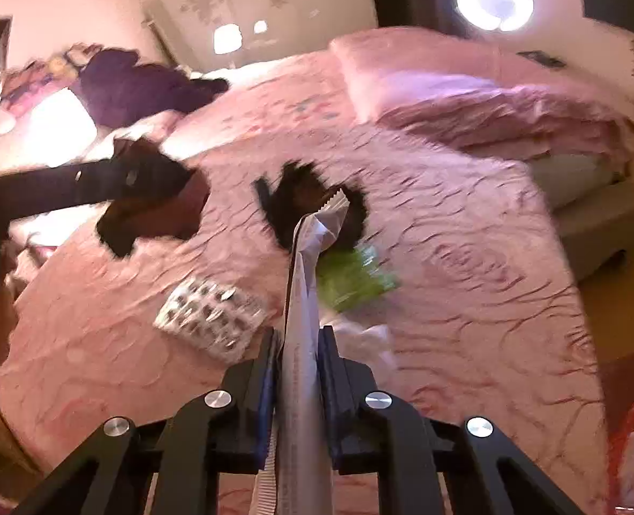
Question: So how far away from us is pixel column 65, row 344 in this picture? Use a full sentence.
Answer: The distance between the lens and pixel column 65, row 344 is 240 mm.

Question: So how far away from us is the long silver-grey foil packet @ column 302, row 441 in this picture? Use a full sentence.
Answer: The distance between the lens and the long silver-grey foil packet @ column 302, row 441 is 80 mm.

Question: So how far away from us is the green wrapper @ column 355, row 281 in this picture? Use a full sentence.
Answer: The distance between the lens and the green wrapper @ column 355, row 281 is 227 mm.

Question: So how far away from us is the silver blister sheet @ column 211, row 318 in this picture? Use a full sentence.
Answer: The distance between the lens and the silver blister sheet @ column 211, row 318 is 233 mm.

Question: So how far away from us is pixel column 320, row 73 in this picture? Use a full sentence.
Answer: The distance between the lens and pixel column 320, row 73 is 1391 mm.

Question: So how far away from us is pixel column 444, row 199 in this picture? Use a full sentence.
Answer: The distance between the lens and pixel column 444, row 199 is 311 mm.

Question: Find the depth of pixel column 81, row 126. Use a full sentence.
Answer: The camera is separated from pixel column 81, row 126 by 713 mm.

